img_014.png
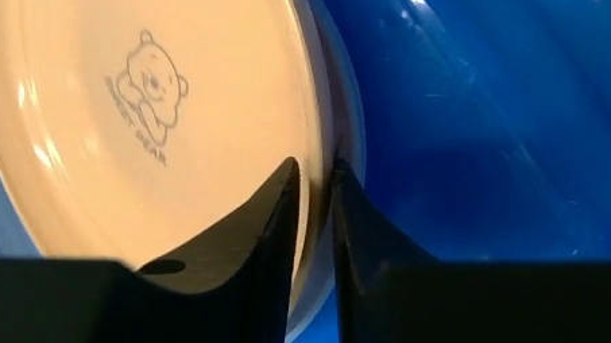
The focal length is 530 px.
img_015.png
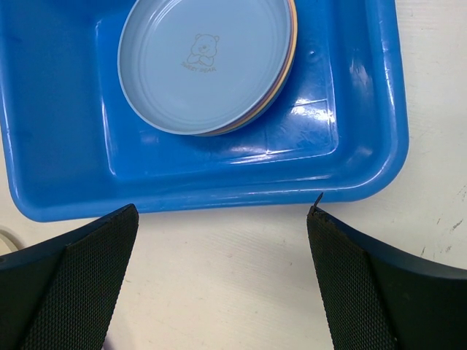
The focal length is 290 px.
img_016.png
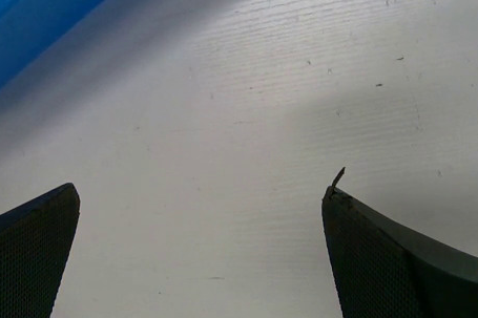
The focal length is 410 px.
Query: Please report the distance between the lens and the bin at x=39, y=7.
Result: The bin at x=39, y=7 sits about 0.281 m away.
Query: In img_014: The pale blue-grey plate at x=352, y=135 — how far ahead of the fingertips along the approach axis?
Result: The pale blue-grey plate at x=352, y=135 is 0.029 m ahead.
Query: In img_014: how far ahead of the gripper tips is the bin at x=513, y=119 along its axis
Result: Something like 0.042 m.
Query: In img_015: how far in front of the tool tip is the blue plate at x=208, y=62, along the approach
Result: 0.247 m in the pointing direction.
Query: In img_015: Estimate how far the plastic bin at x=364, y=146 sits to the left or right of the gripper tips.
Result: 0.117 m right or so.
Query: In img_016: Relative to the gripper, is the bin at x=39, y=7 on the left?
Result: yes
